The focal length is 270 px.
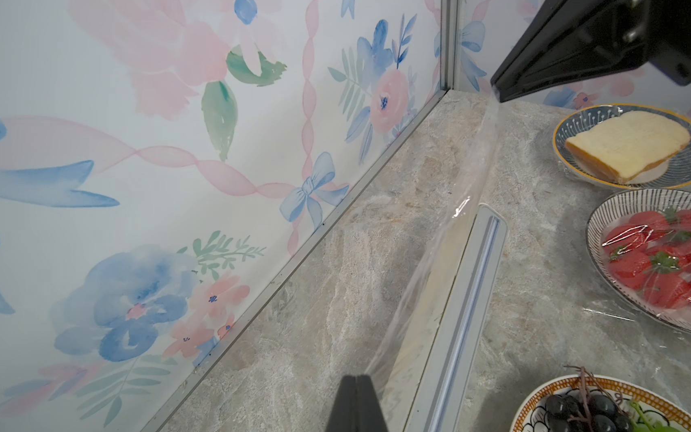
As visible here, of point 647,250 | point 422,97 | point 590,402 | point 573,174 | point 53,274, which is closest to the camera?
point 590,402

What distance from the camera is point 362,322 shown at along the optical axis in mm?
406

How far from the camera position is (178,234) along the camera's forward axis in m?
0.37

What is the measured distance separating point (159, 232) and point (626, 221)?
2.038 ft

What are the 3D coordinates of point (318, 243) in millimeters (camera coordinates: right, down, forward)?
(-51, 51, 522)

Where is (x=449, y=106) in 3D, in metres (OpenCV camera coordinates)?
(0.258, -0.252, 0.678)

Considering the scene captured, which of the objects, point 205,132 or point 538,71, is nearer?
point 538,71

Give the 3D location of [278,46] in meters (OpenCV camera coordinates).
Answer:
(-0.091, -0.216, 0.391)

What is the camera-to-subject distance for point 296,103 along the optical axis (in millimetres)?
440

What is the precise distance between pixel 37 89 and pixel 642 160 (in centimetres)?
73.4

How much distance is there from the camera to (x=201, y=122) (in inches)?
13.71

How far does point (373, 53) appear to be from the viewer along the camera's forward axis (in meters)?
0.53

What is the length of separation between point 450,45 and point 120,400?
0.90m

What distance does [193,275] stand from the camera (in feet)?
1.31

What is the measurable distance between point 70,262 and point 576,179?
718mm

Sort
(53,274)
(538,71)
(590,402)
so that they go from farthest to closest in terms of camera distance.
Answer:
1. (53,274)
2. (590,402)
3. (538,71)

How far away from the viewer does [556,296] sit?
0.36m

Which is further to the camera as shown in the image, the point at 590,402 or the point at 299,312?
the point at 299,312

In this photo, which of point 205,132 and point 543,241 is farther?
point 543,241

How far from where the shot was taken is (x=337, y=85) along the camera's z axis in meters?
0.49

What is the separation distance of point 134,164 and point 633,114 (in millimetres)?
756

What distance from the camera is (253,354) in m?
0.42

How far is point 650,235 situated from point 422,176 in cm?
33.9
